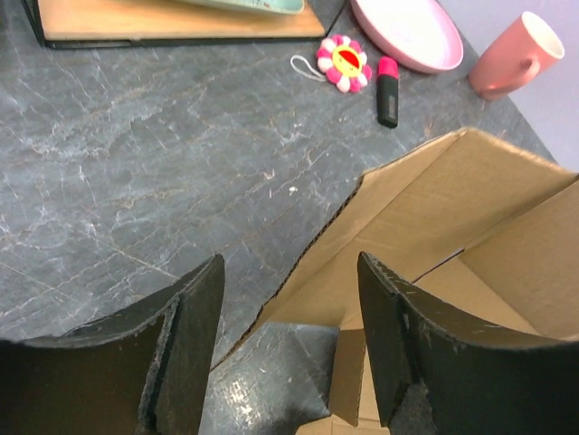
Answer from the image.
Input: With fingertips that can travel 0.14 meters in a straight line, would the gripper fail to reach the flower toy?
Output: yes
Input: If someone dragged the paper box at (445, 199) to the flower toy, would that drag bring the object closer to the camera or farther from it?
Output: farther
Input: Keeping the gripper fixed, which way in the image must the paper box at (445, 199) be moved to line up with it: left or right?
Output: left
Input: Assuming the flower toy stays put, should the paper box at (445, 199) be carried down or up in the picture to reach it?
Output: up
